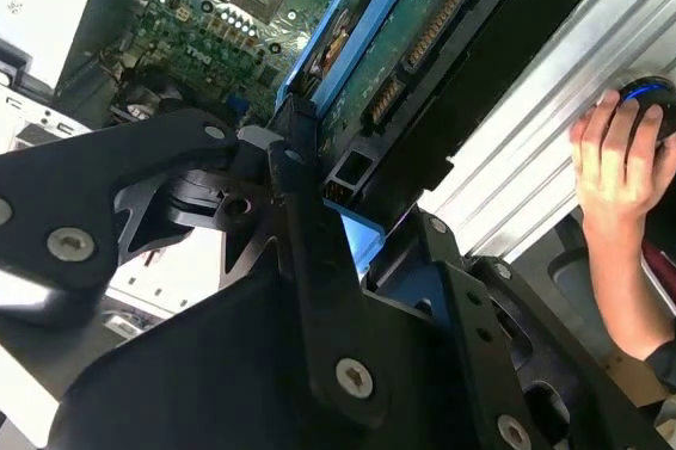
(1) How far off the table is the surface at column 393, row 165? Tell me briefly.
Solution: Its height is 37.4 centimeters.
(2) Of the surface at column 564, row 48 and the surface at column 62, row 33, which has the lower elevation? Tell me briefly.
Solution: It's the surface at column 564, row 48.
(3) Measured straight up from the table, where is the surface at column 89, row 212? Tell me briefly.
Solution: It's 41.8 centimeters up.
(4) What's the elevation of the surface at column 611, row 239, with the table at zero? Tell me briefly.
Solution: It's 3.4 centimeters up.
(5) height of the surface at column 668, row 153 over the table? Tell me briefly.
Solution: It's 5.2 centimeters up.
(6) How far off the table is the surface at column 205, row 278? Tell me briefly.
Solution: Its height is 0.0 centimeters.
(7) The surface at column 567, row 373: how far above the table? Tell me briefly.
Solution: It's 41.6 centimeters up.
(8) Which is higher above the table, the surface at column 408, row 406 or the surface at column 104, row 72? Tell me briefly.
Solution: It's the surface at column 408, row 406.
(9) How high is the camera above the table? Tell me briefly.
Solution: The camera is at 47.6 centimeters.
